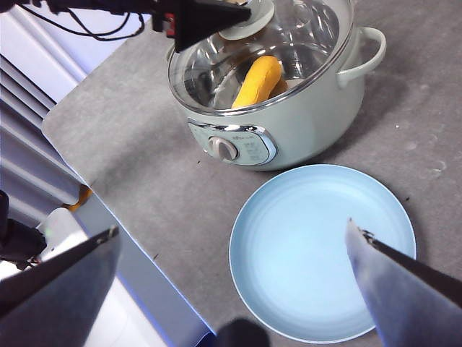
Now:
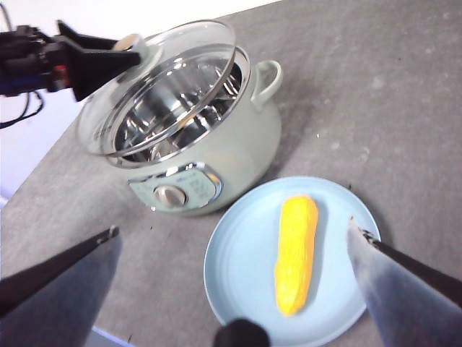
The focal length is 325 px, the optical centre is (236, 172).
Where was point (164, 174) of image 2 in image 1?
[222, 128]
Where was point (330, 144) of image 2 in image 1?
[406, 142]
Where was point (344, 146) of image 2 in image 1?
[421, 150]
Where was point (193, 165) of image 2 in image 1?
[252, 129]
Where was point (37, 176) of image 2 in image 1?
[110, 65]
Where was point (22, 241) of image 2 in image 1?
[85, 128]
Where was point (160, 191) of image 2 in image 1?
[214, 141]
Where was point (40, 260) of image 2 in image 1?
[97, 153]
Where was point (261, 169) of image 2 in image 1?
[322, 146]
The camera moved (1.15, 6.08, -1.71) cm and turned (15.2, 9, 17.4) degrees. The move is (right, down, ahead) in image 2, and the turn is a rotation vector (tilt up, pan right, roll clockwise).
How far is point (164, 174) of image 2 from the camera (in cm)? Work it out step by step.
In image 1: (222, 128)
Lens distortion: small
Corrected for the turn = (222, 128) rotated by (-15.2, -9, -17.4) degrees = (171, 228)
Disparity in y = 228 − 174 = 54 px
Pixels from centre = 228 − 172 = 56 px
Depth = (focal length × move down − pixels from centre × move ahead) ÷ disparity = (325 × 6.08 − 56 × (-1.71)) ÷ 54 = (1976 − (-95.76)) ÷ 54 = 2071.76 ÷ 54 = 38.4 cm
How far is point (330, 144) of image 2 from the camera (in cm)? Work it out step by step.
In image 1: (406, 142)
Lens distortion: small
Corrected for the turn = (406, 142) rotated by (-15.2, -9, -17.4) degrees = (342, 188)
Disparity in y = 188 − 144 = 44 px
Pixels from centre = 188 − 172 = 16 px
Depth = (focal length × move down − pixels from centre × move ahead) ÷ disparity = (325 × 6.08 − 16 × (-1.71)) ÷ 44 = (1976 − (-27.36)) ÷ 44 = 2003.36 ÷ 44 = 45.5 cm
